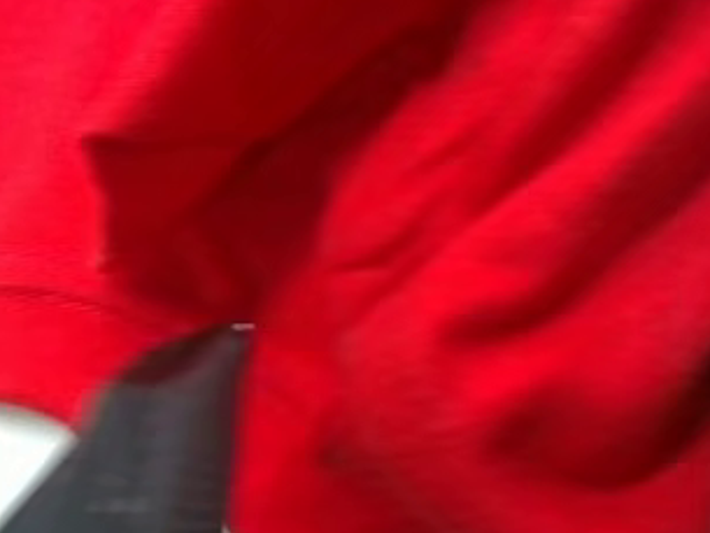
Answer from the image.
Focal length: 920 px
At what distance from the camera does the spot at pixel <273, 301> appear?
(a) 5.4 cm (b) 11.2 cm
b
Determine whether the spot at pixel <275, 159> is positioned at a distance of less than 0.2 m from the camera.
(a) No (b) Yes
b
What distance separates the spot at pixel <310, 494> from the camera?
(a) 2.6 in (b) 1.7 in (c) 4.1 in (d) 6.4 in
c
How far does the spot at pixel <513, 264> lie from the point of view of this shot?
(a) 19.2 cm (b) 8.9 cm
b
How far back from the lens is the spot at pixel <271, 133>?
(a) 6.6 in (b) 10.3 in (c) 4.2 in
c
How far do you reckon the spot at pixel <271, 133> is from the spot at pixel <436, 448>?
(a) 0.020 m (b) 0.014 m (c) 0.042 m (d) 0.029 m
c
